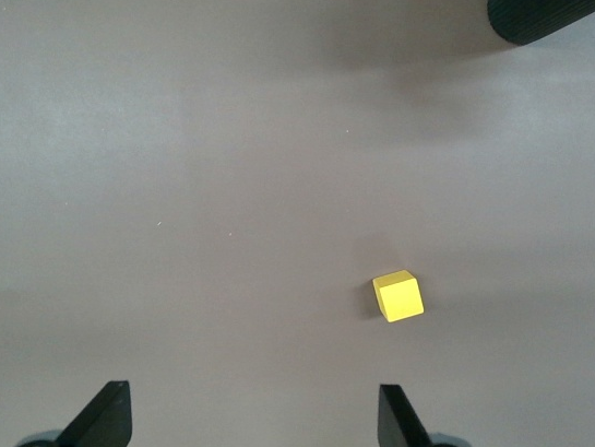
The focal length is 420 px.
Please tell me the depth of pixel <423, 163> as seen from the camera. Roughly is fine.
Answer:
Pixel <423, 163> sits 57 cm from the camera.
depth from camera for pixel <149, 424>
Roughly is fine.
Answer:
Along the camera's viewing axis, pixel <149, 424> is 62 cm out.
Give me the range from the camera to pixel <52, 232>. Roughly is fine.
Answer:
The distance between the lens and pixel <52, 232> is 58 cm.
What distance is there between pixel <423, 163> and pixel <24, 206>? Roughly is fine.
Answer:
The distance of pixel <423, 163> from pixel <24, 206> is about 55 cm.
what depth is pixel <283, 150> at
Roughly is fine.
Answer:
The camera is separated from pixel <283, 150> by 57 cm.
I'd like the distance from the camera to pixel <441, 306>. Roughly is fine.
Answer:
The estimated depth of pixel <441, 306> from the camera is 60 cm.
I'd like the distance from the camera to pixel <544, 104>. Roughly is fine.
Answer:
From where the picture was taken, pixel <544, 104> is about 56 cm away.
